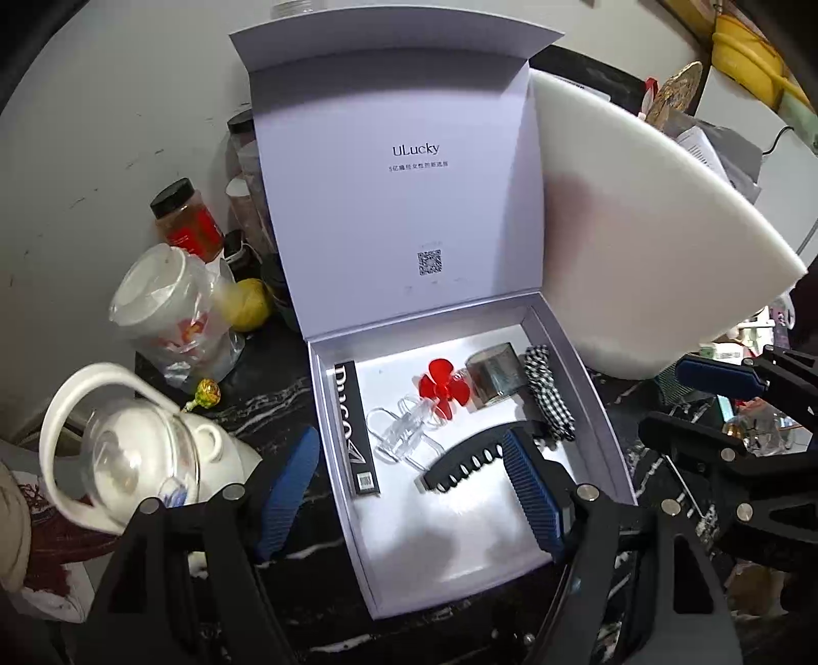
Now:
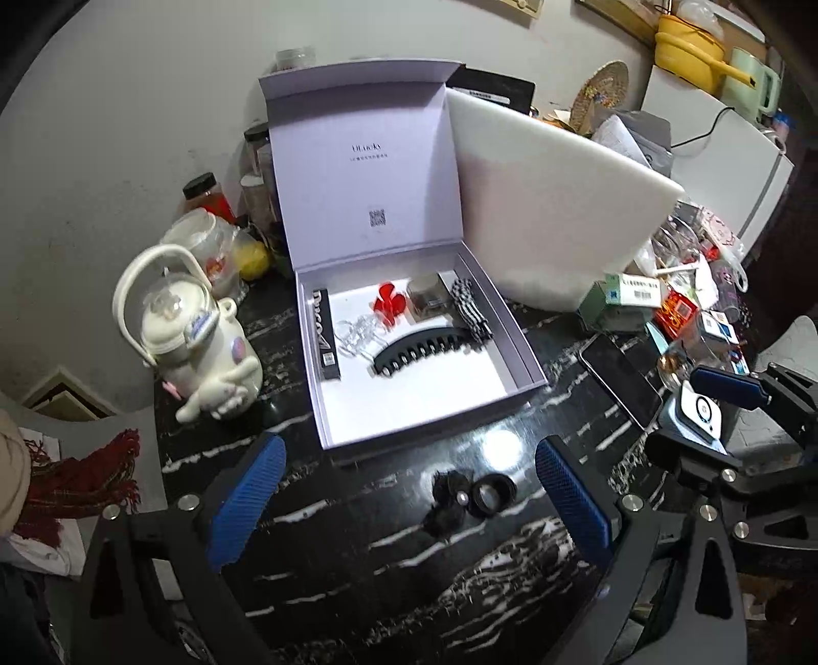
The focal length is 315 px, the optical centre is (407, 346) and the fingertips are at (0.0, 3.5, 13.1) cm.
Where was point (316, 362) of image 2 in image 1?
[347, 478]
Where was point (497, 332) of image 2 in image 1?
[580, 425]
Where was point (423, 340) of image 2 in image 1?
[489, 443]
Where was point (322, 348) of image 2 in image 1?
[354, 462]
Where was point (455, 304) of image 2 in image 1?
[532, 389]
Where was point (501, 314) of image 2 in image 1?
[587, 401]
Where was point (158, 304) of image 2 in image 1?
[105, 459]
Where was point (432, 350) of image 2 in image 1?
[499, 453]
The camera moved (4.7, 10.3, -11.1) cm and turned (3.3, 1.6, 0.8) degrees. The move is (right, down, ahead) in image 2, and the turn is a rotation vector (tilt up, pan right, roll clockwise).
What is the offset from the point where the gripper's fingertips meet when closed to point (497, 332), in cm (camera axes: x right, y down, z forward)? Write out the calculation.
Match in image 1: (580, 425)
Lens distortion: too large to triangulate
Depth by eye ≈ 36.6 cm
Right of the camera ≈ 10.8 cm
Down from the camera ≈ -1.7 cm
From the fingertips = (right, down, depth) - fingertips = (10.8, -1.7, 36.6) - (0.0, 3.5, 13.1) = (10.8, -5.2, 23.5) cm
Between the fingers? no
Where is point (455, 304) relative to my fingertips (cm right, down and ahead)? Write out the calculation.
Match in image 1: (532, 389)
Lens distortion: small
Corrected for the turn = (532, 389) rotated by (-3.3, -1.6, -0.8) degrees = (524, 405)
Shift in y = 405 - 304 = 101 px
Pixels from centre = 405 - 346 = 59 px
Depth = (focal length × move down - pixels from centre × move ahead) / shift = (315 × 10.3 - 59 × (-11.1)) / 101 = (3244.5 - (-654.9)) / 101 = 3899.4 / 101 = 38.6 cm
Right of the camera = (x - centre x) × depth / focal length = (455 - 407) × 38.6 / 315 = 5.9 cm
Down from the camera = (y - centre y) × depth / focal length = (304 - 346) × 38.6 / 315 = -5.1 cm
From the fingertips = (right, down, depth) - fingertips = (5.9, -5.1, 38.6) - (0.0, 3.5, 13.1) = (5.9, -8.6, 25.5) cm
Between the fingers? no
